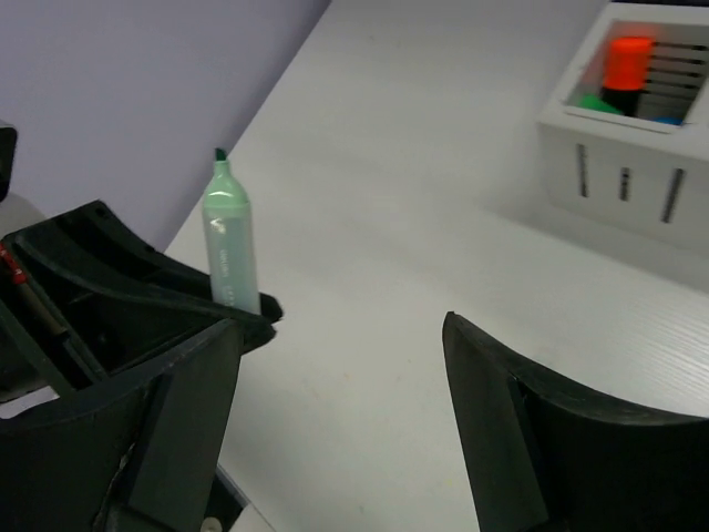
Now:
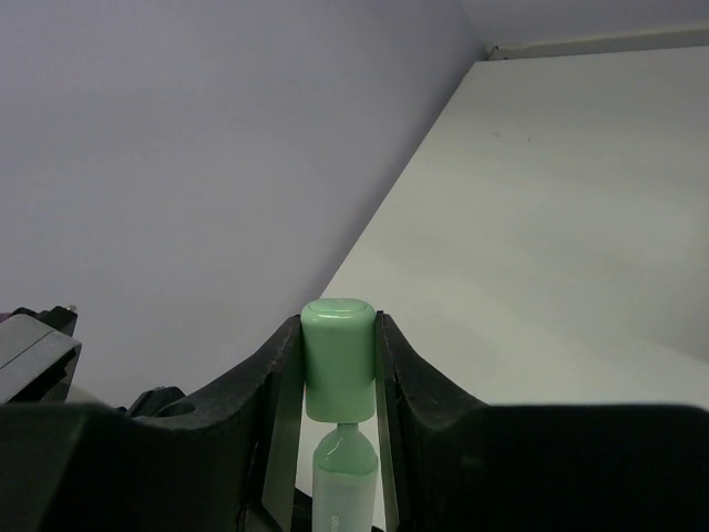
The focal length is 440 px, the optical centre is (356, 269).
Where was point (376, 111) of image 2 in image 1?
out of view
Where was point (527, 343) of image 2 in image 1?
[395, 215]
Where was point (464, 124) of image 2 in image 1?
[353, 20]
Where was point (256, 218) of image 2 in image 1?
[138, 99]
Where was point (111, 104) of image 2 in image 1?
out of view
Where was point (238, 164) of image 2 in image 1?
[115, 35]
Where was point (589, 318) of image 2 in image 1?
[445, 192]
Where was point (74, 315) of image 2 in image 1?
moved
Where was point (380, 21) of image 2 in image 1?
out of view
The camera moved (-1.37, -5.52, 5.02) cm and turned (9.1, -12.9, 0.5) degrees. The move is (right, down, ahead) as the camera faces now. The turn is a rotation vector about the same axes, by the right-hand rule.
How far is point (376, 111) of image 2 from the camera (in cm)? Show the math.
In image 1: out of view, so can't triangulate
Estimated depth ~ 65.3 cm
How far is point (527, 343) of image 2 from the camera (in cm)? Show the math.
In image 1: (395, 215)
Lens distortion: small
Corrected for the turn = (395, 215) rotated by (-9.1, 12.9, -0.5) degrees = (498, 284)
Shift in y = 284 - 343 = -59 px
Pixels from centre = 284 - 269 = 15 px
Depth = (focal length * move down - pixels from centre * move ahead) / shift = (440 * (-5.52) - 15 * 5.02) / (-59) = (-2428.8 - 75.3) / (-59) = -2504.1 / (-59) = 42.4 cm
